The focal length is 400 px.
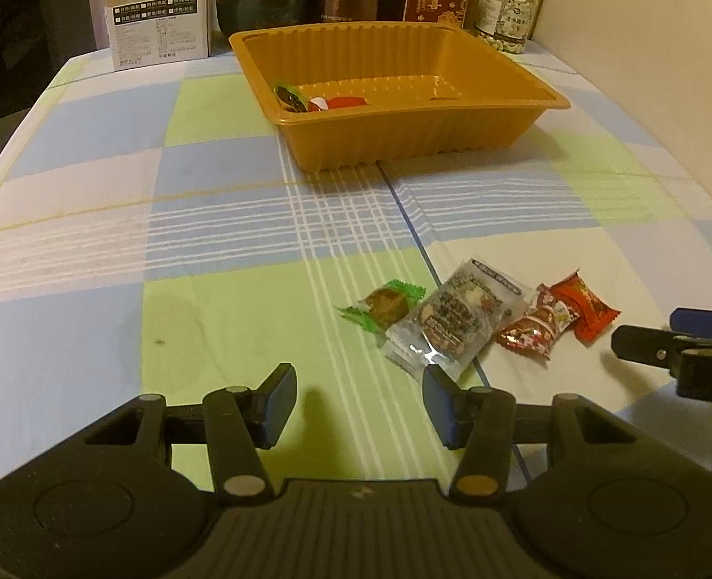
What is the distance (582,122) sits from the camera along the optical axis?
428mm

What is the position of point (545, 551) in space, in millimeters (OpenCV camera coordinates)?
(27, 38, 43)

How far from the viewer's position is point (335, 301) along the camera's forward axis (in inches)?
9.01

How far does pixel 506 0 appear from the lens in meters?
0.485

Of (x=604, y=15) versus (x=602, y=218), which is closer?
(x=602, y=218)

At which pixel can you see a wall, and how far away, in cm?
(664,97), 41.4 cm

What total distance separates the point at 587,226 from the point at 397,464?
0.254m

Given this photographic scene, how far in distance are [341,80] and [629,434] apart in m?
0.436

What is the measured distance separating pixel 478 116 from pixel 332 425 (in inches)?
10.05

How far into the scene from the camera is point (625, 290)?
25.6 centimetres

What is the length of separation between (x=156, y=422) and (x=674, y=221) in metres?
0.477

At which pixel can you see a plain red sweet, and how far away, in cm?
(588, 308), 21.7 cm

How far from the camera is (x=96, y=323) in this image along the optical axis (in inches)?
7.77

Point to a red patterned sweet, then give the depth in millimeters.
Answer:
(537, 326), 212 millimeters

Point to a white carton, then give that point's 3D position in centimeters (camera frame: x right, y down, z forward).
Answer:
[158,2], at (-24.3, -34.6, 34.5)

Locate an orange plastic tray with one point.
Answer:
[425, 135]

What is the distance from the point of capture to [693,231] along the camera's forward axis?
0.321 m

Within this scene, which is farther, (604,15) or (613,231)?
(604,15)

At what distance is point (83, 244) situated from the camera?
0.754ft

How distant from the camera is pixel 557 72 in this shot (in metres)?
0.539

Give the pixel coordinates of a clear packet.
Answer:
(453, 319)

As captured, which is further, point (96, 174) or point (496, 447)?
point (96, 174)

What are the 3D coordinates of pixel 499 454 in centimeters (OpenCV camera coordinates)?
(2.8, 3.3, 7.1)
